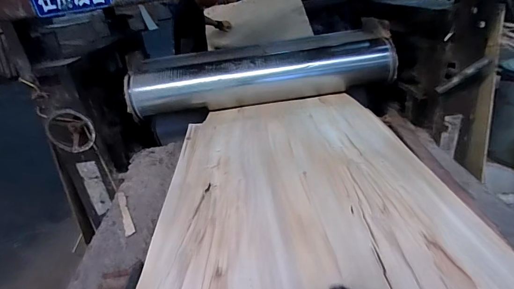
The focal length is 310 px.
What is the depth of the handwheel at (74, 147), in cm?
108.4
